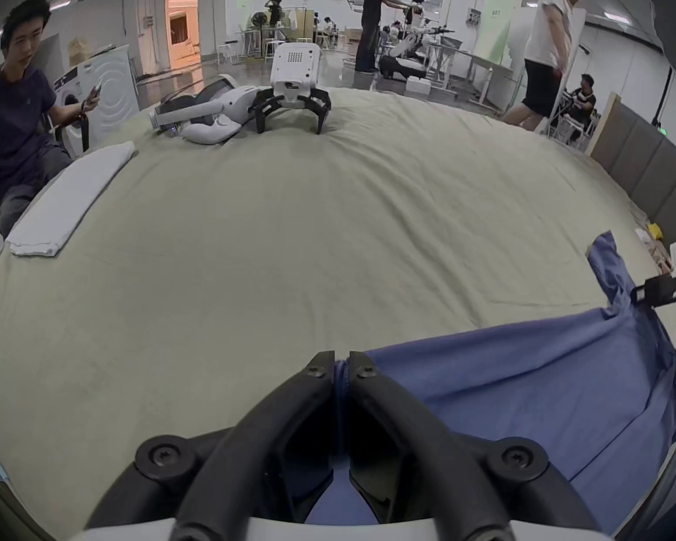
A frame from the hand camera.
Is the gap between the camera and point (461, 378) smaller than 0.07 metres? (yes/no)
no
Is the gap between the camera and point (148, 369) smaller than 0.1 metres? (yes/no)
no
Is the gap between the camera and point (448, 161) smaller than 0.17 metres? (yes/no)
no
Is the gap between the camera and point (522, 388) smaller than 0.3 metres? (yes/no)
yes
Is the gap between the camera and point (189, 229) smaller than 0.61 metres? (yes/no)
yes
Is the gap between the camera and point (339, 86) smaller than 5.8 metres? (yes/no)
yes
